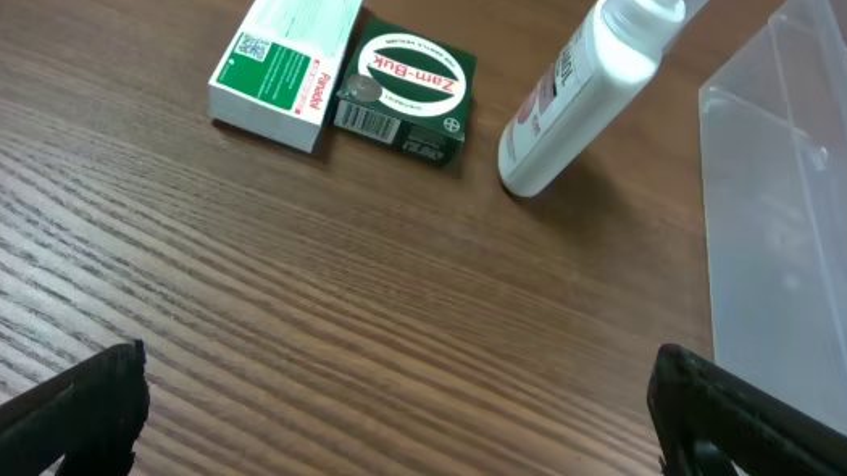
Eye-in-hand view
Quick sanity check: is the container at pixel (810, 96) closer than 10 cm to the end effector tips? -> No
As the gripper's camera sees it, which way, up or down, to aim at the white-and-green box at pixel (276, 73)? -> up
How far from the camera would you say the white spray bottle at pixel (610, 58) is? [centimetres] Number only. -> 20.0
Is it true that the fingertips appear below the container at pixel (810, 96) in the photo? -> Yes
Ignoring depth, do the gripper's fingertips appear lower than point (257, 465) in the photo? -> No
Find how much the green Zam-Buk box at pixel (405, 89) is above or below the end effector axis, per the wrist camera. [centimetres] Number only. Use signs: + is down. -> -0.2
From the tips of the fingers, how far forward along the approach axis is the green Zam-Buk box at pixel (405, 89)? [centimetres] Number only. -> 18.1
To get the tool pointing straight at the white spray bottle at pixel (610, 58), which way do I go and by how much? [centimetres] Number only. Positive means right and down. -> +8.1, -2.8
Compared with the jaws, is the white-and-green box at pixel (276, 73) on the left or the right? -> left
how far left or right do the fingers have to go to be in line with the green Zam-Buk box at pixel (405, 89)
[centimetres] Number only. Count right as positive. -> +0.3
